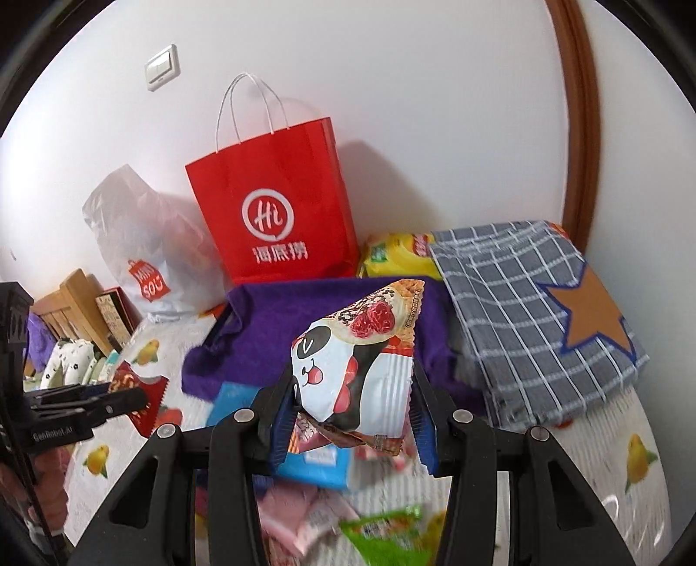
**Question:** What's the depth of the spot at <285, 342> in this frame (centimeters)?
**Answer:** Approx. 37 centimeters.

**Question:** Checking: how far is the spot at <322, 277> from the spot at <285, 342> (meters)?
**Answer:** Approx. 0.12 meters.

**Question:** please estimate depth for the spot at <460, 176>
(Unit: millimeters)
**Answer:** Approx. 425 millimeters.

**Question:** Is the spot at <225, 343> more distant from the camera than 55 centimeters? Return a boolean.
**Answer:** False

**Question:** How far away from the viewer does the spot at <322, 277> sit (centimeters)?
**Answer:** Approx. 43 centimeters.

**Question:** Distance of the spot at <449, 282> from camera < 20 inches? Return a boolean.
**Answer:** True

